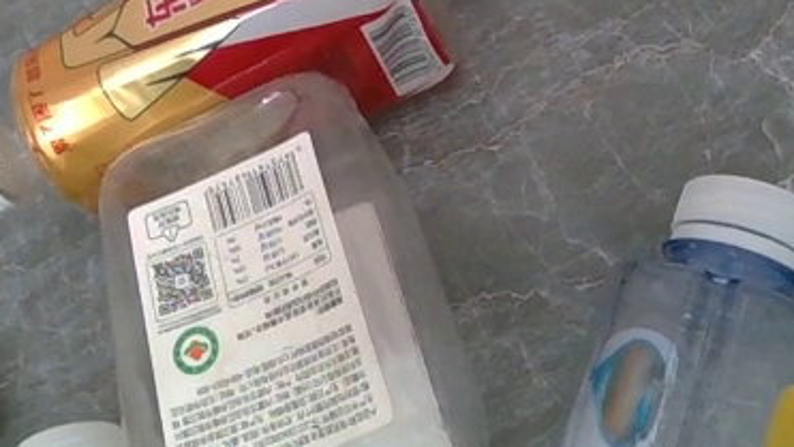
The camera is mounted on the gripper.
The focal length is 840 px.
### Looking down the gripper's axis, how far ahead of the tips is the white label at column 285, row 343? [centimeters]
About 9.6cm.

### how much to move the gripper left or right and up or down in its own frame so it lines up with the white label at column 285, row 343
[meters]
Shift 0.016m to the left and 0.073m down.

